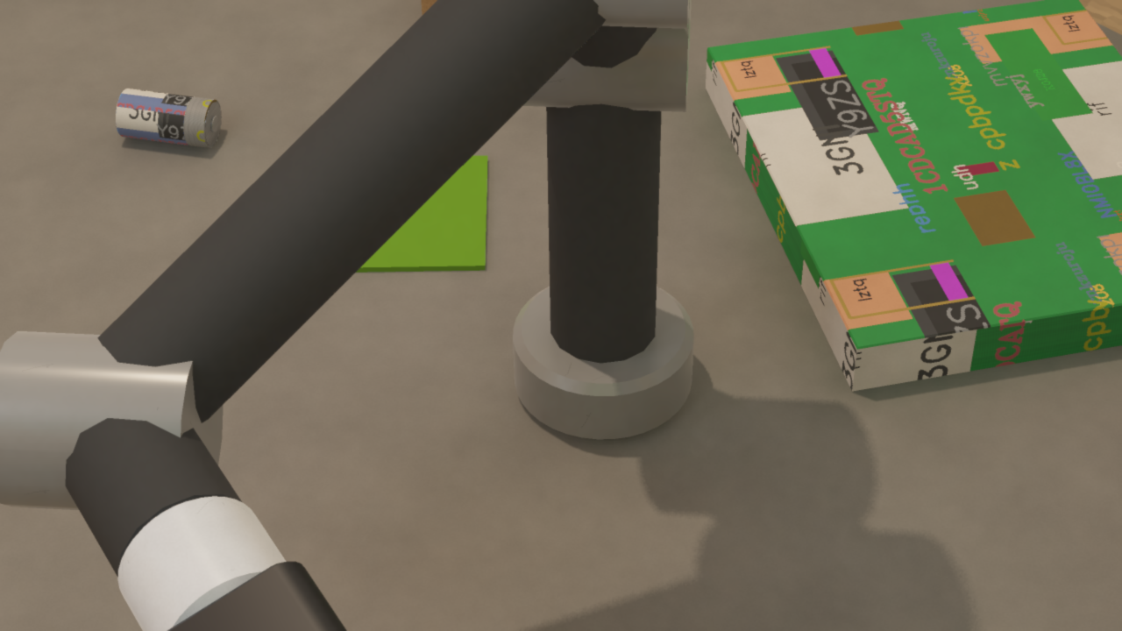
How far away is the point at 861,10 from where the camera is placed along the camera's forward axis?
1183mm

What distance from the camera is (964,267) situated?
969 mm

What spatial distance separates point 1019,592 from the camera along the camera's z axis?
0.856 m

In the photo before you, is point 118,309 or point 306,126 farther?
point 306,126

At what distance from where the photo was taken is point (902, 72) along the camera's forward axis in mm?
1089

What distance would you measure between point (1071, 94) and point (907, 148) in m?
0.103

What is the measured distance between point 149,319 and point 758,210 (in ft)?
1.375

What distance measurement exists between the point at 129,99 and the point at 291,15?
140 millimetres

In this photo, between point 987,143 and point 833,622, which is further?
point 987,143

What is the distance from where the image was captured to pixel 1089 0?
98.45 inches

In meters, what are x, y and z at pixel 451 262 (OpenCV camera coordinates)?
(-0.054, -0.026, 1.014)

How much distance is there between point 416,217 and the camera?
1040 millimetres

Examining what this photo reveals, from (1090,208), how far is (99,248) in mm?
493

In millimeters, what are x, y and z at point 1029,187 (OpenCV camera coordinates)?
(233, -64, 1014)

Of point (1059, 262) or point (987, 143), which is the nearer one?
point (1059, 262)

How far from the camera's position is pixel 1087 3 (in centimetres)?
249.5

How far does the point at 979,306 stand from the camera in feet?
3.111
